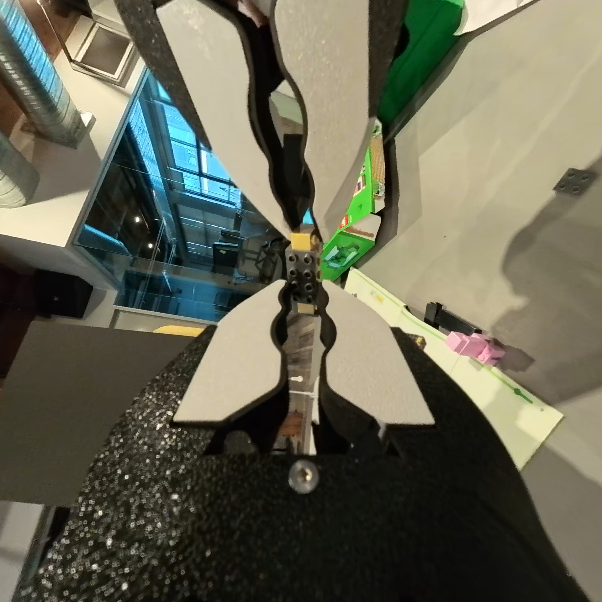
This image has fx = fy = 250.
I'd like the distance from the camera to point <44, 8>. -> roughly 93.4 in
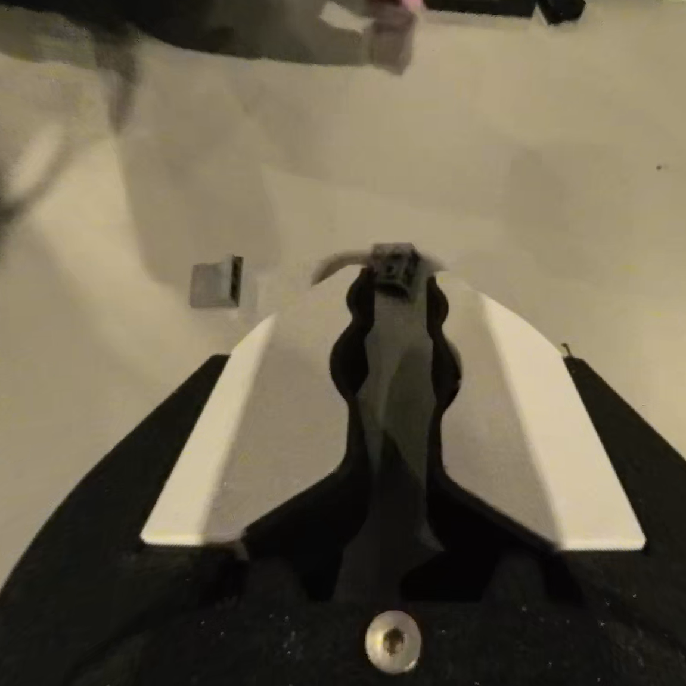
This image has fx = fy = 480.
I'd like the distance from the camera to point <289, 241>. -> roughly 7.0 in
